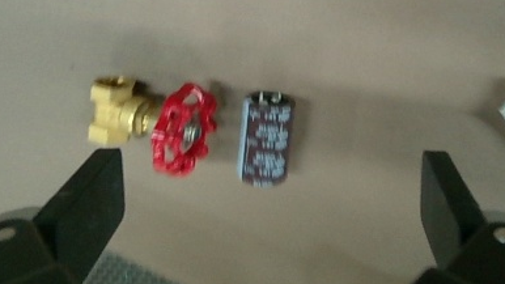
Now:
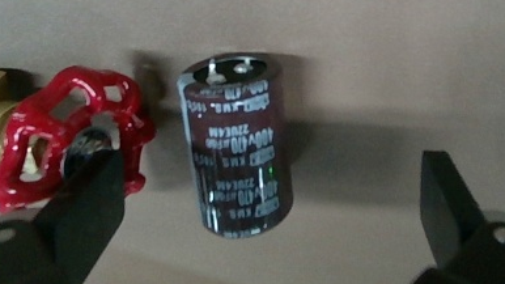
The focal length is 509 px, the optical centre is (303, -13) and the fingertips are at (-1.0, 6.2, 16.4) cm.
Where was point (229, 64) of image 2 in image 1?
[269, 96]
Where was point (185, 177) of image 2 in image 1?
[224, 154]
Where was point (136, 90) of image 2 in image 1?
[214, 102]
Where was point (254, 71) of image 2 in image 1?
[283, 101]
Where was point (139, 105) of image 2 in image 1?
[214, 110]
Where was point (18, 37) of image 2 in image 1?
[145, 62]
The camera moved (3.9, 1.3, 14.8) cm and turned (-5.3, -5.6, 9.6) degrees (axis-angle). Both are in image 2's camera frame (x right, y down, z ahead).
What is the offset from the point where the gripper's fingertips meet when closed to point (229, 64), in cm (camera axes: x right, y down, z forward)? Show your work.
Same point in image 1: (269, 96)
Lens distortion: small
Corrected for the turn = (269, 96) rotated by (5.3, 5.6, -9.6) degrees = (333, 48)
Parallax in x = 333 - 229 = 104 px
Pixels from centre = 333 - 303 = 30 px
Depth = (focal length * move right - pixels from centre * move ahead) / parallax = (509 * 3.9 - 30 * 14.8) / 104 = (1985.1 - 444) / 104 = 1541.1 / 104 = 14.8 cm
Right of the camera = (x - centre x) * depth / focal length = (229 - 303) * 14.8 / 509 = -2.2 cm
Down from the camera = (y - centre y) * depth / focal length = (64 - (-13)) * 14.8 / 509 = 2.2 cm
Offset = (right, down, depth) - fingertips = (-2.2, 2.2, 14.8) - (-1.0, 6.2, 16.4) = (-1.2, -4.0, -1.6) cm
If I closed now, would that point be between the fingertips? no
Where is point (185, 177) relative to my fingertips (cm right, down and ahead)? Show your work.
Same point in image 1: (224, 154)
Lens distortion: small
Corrected for the turn = (224, 154) rotated by (5.3, 5.6, -9.6) degrees = (300, 109)
Parallax in x = 300 - 185 = 115 px
Pixels from centre = 300 - 303 = -3 px
Depth = (focal length * move right - pixels from centre * move ahead) / parallax = (509 * 3.9 - (-3) * 14.8) / 115 = (1985.1 - (-44.4)) / 115 = 2029.5 / 115 = 17.6 cm
Right of the camera = (x - centre x) * depth / focal length = (185 - 303) * 17.6 / 509 = -4.1 cm
Down from the camera = (y - centre y) * depth / focal length = (177 - (-13)) * 17.6 / 509 = 6.6 cm
Offset = (right, down, depth) - fingertips = (-4.1, 6.6, 17.6) - (-1.0, 6.2, 16.4) = (-3.1, 0.4, 1.2) cm
If I closed now, would that point be between the fingertips? maybe
